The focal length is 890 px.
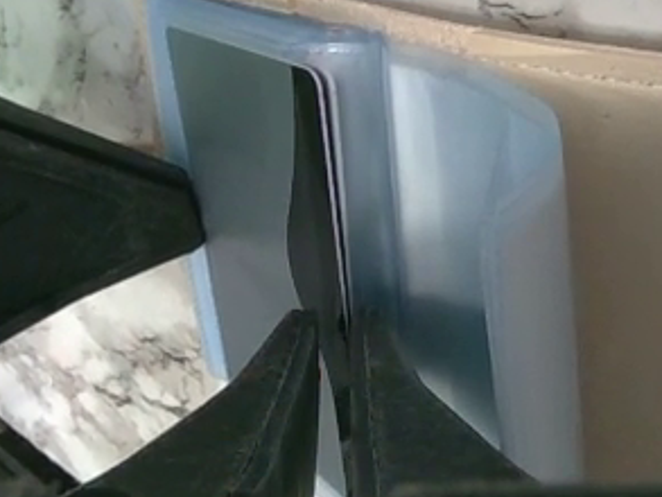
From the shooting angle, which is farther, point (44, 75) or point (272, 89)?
point (44, 75)

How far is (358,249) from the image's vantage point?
5.72 inches

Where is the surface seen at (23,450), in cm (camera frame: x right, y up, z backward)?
(-15.2, -10.0, -45.0)

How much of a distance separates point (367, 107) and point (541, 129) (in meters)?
0.032

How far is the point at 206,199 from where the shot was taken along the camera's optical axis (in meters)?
0.185

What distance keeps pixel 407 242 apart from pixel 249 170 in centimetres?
3.8

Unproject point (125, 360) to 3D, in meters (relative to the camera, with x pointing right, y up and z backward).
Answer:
(-0.065, -0.036, -0.289)

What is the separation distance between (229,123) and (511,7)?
0.065 m

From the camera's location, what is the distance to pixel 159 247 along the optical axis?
0.186 meters

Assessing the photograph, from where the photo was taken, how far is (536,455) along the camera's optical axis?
0.131 metres

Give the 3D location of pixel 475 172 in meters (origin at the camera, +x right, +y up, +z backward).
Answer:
(0.021, 0.011, -0.125)

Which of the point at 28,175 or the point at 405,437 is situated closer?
the point at 405,437

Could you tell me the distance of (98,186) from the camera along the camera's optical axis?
17.4cm

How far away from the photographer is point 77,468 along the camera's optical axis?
0.387m

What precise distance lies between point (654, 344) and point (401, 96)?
5.1 cm

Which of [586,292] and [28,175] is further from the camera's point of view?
[28,175]

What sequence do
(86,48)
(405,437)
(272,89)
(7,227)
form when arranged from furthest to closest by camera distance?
(86,48)
(7,227)
(272,89)
(405,437)

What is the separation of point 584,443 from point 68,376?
0.247 metres

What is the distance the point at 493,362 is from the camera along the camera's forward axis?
12.9 cm

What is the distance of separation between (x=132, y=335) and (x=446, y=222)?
6.54 inches

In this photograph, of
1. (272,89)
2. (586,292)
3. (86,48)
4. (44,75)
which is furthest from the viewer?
(44,75)

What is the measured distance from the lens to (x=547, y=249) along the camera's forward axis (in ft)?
0.390

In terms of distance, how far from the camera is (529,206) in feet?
0.382
